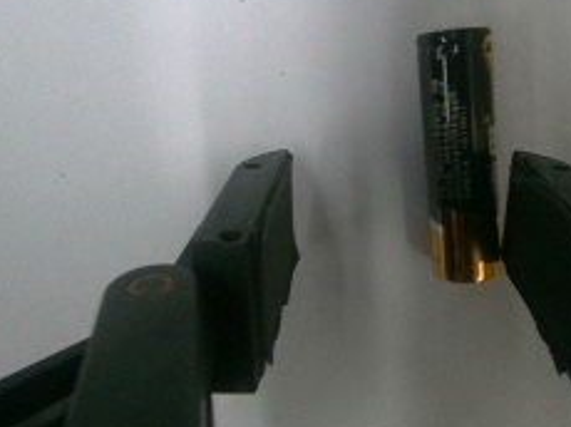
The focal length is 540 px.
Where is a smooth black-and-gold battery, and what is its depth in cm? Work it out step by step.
Location: (455, 50)
Opposite edges: (454, 31), (466, 282)
Size in the image = sqrt((466 - 454)^2 + (282 - 31)^2) = 251 px
True size: about 4.8 cm
Distance = focal length * true size / size in the image = 540 * 4.8 / 251 = 10.3 cm
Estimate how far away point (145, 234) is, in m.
0.109
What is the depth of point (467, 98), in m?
0.100
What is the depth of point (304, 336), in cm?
11.9
